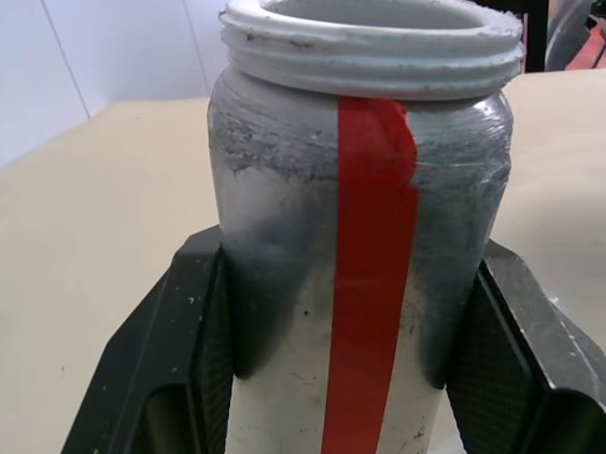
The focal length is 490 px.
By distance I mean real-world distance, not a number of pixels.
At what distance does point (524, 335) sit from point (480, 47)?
36 millimetres

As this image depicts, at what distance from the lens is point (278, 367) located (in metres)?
0.076

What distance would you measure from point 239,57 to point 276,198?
1.9 cm

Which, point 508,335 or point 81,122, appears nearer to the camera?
point 508,335

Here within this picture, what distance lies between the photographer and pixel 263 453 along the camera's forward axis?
8.9cm

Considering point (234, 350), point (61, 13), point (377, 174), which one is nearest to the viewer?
point (377, 174)

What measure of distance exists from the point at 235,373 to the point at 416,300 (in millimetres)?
37

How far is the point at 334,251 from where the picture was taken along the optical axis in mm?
63

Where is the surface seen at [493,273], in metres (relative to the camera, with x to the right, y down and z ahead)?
(0.028, 0.007, 0.072)

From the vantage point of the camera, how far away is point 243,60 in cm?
6.2

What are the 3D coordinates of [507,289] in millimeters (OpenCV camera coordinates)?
(29, 9, 69)

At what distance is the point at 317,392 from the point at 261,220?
0.029 metres

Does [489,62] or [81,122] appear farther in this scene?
[81,122]

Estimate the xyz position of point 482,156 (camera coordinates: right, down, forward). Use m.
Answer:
(0.023, -0.009, 0.062)

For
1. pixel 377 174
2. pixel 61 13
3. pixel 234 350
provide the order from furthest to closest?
pixel 61 13 > pixel 234 350 > pixel 377 174

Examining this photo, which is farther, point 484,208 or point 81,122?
point 81,122

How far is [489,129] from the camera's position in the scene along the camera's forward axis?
6.3cm

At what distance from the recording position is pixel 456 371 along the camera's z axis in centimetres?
8.1

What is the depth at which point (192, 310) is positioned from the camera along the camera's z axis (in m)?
0.067

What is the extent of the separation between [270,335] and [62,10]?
824 mm

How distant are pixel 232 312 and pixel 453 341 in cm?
3.5

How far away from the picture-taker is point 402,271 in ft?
0.211

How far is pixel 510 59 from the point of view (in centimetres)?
6.2
